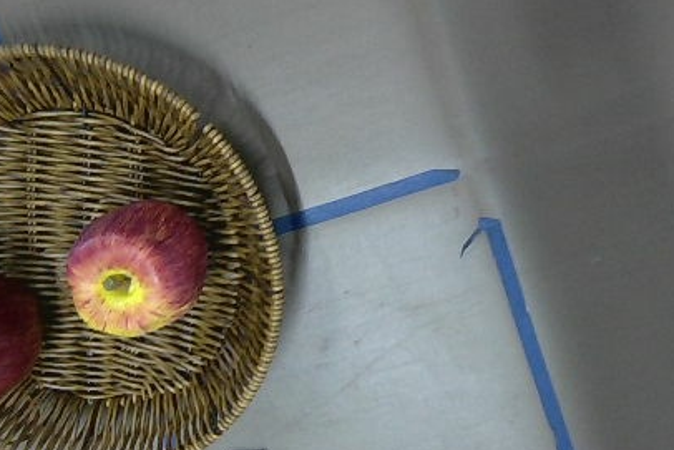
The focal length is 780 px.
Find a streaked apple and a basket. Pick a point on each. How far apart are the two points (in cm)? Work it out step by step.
Streaked apple: at (140, 261), depth ≈ 38.1 cm
Basket: at (17, 141), depth ≈ 43.8 cm
Offset in the image plane ≈ 11.1 cm
Depth offset = 43.8 − 38.1 = 5.7 cm
Total distance = √(offset in the image plane² + depth offset²) = √(11.1² + 5.7²) = 12.5 cm
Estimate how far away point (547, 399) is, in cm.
46.6
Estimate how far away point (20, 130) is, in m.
0.435
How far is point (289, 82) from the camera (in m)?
0.424
